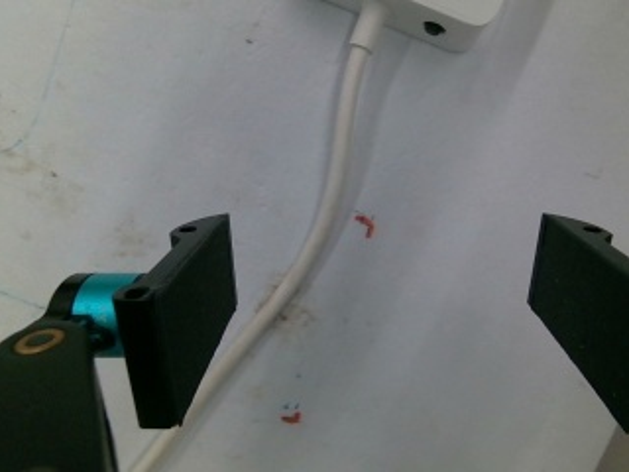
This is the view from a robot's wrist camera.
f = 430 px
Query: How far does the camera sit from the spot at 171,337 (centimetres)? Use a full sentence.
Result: From the lens, the spot at 171,337 is about 7.7 centimetres away.
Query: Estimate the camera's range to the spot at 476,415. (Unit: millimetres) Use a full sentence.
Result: In this image, the depth of the spot at 476,415 is roughly 193 millimetres.
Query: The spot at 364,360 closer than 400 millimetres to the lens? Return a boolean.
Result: true
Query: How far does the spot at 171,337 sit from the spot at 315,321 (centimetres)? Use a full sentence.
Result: The estimated distance from the spot at 171,337 to the spot at 315,321 is 12.2 centimetres.
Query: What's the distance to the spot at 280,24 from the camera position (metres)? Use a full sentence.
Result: The spot at 280,24 is at a depth of 0.182 metres.
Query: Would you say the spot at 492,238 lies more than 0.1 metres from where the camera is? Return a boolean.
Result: true
